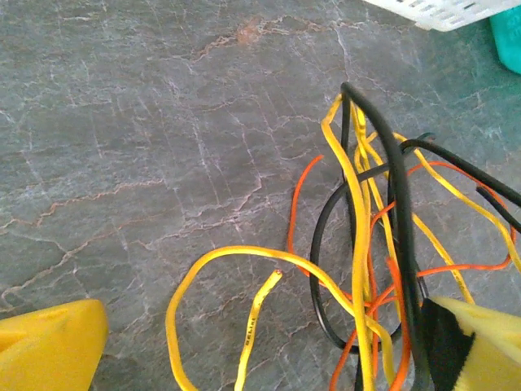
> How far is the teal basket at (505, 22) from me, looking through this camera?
Approx. 26.1 centimeters
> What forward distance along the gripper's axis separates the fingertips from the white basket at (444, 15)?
Approx. 16.5 centimeters
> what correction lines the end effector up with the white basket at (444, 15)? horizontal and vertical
Right 11.6 centimeters, up 8.7 centimeters
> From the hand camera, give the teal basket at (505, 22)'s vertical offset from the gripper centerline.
Up 8.6 centimeters
